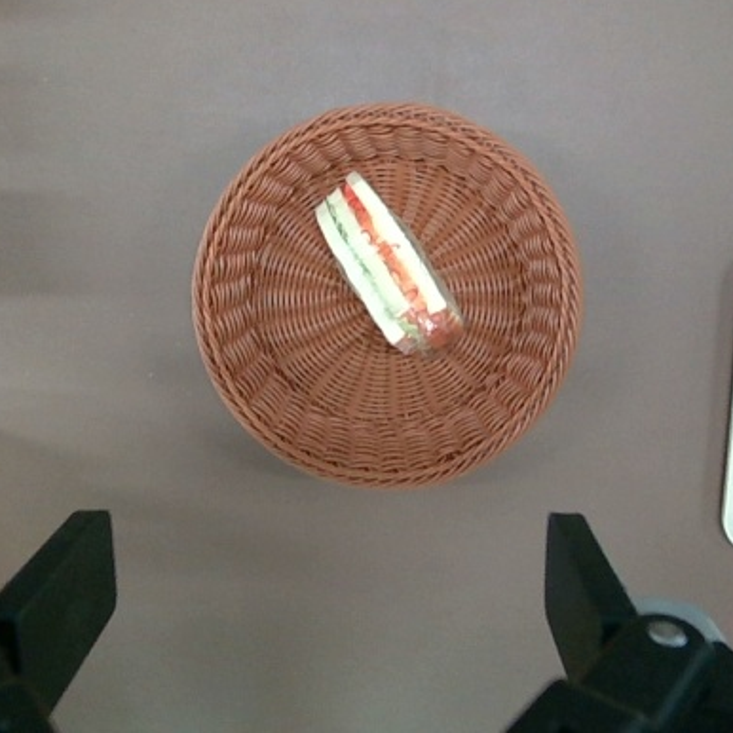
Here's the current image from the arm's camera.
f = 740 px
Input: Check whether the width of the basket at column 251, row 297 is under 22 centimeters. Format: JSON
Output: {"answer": false}
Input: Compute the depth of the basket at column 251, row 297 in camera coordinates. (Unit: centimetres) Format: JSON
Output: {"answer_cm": 59.6}
